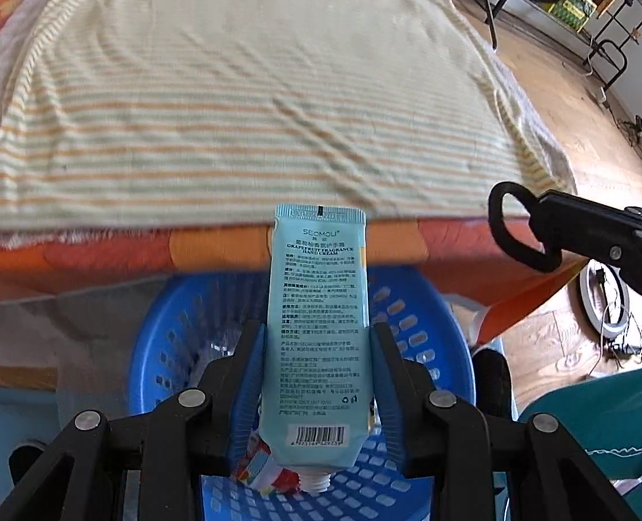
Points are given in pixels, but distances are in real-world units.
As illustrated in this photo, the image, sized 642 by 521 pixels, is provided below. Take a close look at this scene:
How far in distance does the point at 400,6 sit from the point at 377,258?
37.4 centimetres

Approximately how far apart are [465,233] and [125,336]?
1.373 feet

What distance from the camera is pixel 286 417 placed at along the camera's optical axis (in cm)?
10.2

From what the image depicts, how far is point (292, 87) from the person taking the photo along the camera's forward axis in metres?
0.236

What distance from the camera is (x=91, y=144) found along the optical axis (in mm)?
173

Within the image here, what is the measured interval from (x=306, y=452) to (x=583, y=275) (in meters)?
0.918

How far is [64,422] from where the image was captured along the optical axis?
1.097 ft

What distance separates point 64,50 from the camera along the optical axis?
0.608 feet

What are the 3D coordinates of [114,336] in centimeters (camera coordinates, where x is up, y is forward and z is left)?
(-10.4, 40.4, 27.3)

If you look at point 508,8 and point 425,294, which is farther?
point 508,8

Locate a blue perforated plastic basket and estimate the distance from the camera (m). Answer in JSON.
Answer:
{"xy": [434, 339], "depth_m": 0.282}

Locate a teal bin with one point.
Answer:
[616,424]

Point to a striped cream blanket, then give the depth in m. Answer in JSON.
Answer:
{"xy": [232, 82], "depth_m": 0.220}

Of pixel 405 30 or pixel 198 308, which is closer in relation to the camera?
pixel 198 308

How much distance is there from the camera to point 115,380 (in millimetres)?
383

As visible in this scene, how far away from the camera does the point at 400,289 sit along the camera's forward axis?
29.2cm

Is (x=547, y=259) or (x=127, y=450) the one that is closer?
(x=127, y=450)

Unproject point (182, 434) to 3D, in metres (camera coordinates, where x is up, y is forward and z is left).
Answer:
(-0.037, 0.064, 0.029)

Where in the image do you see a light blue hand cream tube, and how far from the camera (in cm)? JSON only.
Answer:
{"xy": [316, 339], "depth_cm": 11.5}

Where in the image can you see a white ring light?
(605, 305)

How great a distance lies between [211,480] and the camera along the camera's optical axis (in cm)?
25.3

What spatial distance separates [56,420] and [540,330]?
0.873m
